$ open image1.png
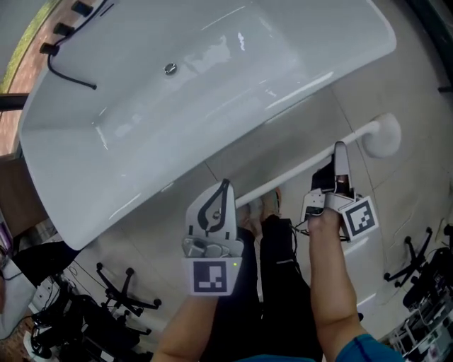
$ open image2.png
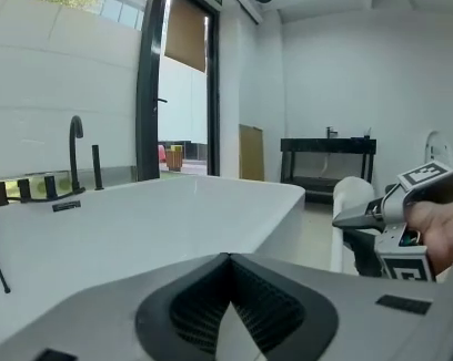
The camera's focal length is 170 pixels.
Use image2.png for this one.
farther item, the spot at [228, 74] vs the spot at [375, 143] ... The spot at [228, 74]
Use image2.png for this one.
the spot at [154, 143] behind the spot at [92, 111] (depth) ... 0.41 meters
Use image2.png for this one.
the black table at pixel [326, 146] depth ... 1.56 meters
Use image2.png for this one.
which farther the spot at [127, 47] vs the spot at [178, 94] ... The spot at [178, 94]
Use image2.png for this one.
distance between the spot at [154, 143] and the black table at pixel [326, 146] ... 1.67 meters
